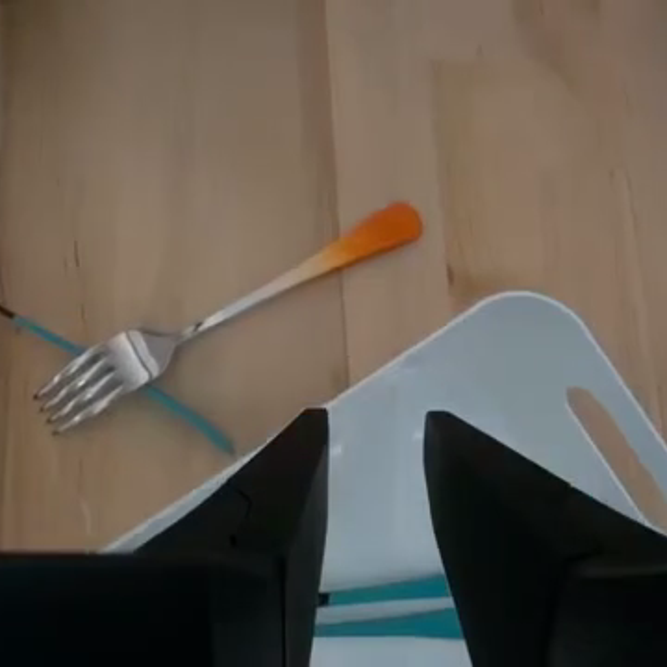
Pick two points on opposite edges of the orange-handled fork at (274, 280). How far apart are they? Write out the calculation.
Physical size ≈ 17.1 cm
Endpoints: (42, 410), (410, 206)
Size in pixels = √((410 - 42)² + (410 - 206)²) = 421 px
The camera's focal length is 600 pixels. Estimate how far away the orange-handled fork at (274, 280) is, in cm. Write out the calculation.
Distance = focal length · physical size / size in pixels = 600 · 17.1 / 421 = 24.4 cm
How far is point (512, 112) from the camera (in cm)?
28.2
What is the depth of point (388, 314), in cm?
25.7
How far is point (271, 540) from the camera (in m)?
0.061
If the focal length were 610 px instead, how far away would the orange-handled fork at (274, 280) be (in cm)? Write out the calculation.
Distance = focal length · physical size / size in pixels = 610 · 17.1 / 421 = 24.8 cm
